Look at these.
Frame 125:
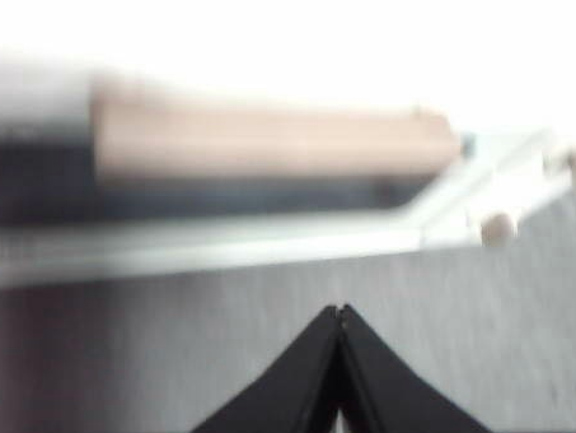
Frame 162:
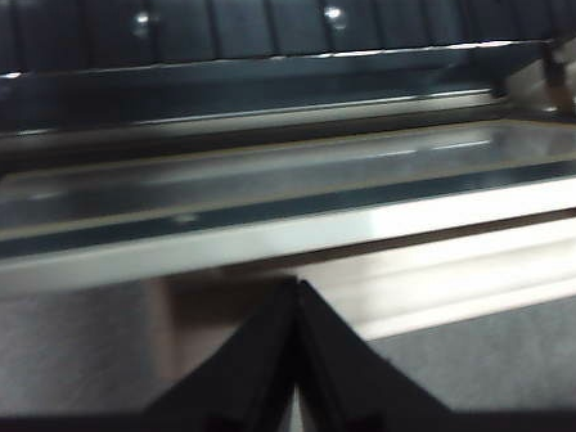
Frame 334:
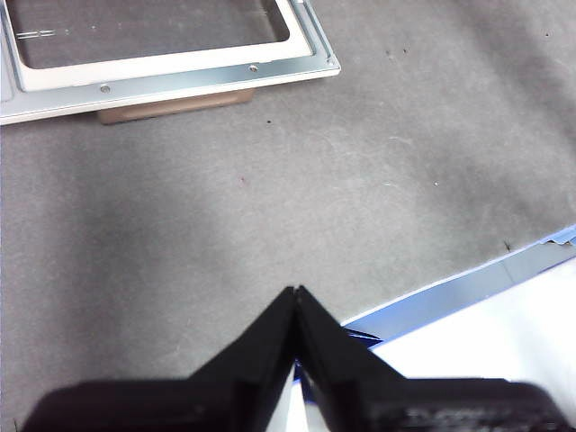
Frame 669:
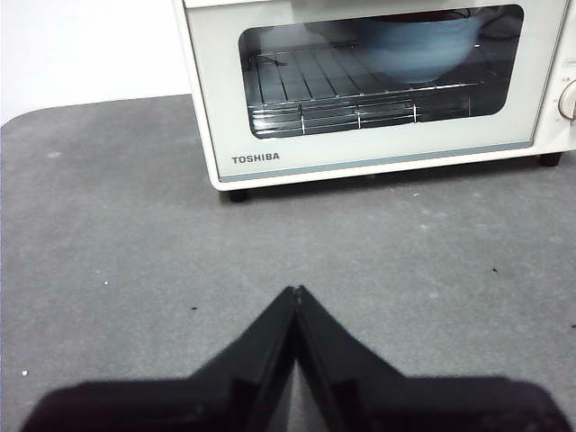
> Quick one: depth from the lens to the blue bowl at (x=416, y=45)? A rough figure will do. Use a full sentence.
Along the camera's viewing axis, the blue bowl at (x=416, y=45) is 319 mm out.
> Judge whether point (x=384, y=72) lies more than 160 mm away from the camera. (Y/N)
Y
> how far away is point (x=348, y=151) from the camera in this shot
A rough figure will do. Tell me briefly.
The photo places point (x=348, y=151) at a depth of 359 mm.
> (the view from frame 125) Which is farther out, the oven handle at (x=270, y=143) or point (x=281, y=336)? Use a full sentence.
Of the oven handle at (x=270, y=143) and point (x=281, y=336), the more remote from the camera is point (x=281, y=336).
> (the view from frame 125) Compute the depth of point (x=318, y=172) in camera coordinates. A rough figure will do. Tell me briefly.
Point (x=318, y=172) sits 215 mm from the camera.
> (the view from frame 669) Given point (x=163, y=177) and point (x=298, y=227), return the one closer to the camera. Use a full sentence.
Measured from the camera, the closer of point (x=163, y=177) and point (x=298, y=227) is point (x=298, y=227).
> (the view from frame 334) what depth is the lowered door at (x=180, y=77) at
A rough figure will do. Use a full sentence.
The distance between the lens and the lowered door at (x=180, y=77) is 328 mm.
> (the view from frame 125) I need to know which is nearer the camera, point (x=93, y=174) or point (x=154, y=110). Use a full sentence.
From the camera's viewpoint, the closer of point (x=93, y=174) and point (x=154, y=110) is point (x=154, y=110).
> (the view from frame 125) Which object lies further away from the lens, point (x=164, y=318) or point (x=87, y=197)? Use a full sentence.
Of point (x=164, y=318) and point (x=87, y=197), the more remote from the camera is point (x=164, y=318).
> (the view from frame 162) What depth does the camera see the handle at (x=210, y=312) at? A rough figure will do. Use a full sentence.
The handle at (x=210, y=312) lies at roughly 171 mm from the camera.
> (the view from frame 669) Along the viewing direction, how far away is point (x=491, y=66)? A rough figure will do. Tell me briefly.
The photo places point (x=491, y=66) at a depth of 333 mm.
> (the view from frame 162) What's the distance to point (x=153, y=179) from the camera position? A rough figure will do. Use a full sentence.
Seen from the camera, point (x=153, y=179) lies at a depth of 197 mm.
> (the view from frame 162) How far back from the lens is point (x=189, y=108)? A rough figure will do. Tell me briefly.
In camera coordinates, point (x=189, y=108) has a depth of 247 mm.
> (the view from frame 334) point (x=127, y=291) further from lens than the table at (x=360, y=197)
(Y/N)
N
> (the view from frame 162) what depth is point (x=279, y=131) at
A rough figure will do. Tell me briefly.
Point (x=279, y=131) has a depth from the camera of 251 mm.
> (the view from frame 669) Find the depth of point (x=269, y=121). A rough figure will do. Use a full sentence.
Relative to the camera, point (x=269, y=121) sits at a depth of 337 mm.
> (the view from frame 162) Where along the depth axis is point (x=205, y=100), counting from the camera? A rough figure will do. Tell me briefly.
Along the camera's viewing axis, point (x=205, y=100) is 249 mm out.
